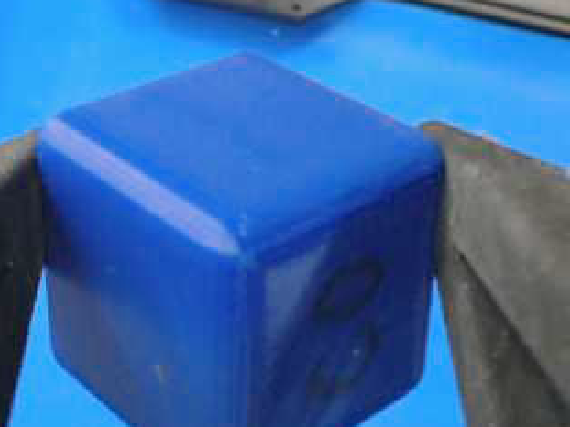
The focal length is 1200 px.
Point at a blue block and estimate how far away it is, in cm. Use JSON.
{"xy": [244, 215], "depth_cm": 11.8}
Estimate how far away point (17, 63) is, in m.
0.61
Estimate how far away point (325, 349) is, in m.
0.13
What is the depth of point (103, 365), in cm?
14.3
